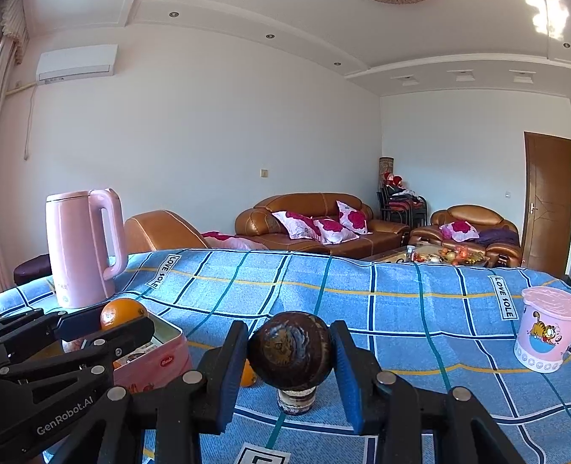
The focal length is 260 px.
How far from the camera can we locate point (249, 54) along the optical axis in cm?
258.8

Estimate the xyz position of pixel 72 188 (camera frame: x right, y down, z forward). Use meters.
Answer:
(-1.830, -0.435, 1.672)

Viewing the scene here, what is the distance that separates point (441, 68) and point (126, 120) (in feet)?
12.756

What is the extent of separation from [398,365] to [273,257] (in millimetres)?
294

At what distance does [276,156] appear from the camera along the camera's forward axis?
2.995m

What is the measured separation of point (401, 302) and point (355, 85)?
4.401m

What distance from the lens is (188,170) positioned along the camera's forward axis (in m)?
2.363

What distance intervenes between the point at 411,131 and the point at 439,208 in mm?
1394

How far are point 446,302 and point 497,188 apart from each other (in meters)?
3.931

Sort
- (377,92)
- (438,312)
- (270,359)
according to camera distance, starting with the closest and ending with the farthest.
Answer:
(270,359)
(438,312)
(377,92)

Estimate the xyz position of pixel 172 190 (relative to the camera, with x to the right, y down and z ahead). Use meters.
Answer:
(-1.068, -0.408, 2.286)

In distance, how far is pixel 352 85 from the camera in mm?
3731

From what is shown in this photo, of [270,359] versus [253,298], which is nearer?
[270,359]

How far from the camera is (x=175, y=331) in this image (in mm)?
246

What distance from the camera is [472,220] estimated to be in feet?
9.491

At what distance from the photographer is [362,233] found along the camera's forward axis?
2952mm

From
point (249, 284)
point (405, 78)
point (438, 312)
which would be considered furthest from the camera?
point (405, 78)

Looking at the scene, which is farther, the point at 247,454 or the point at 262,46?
the point at 262,46

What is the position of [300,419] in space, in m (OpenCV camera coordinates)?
(0.013, 0.157, 0.177)

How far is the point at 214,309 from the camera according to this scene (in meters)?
0.375

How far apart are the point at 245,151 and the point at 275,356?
9.277 ft

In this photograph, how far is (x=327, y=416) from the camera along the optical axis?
0.178 meters

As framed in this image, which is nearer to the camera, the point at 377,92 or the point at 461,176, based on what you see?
the point at 461,176
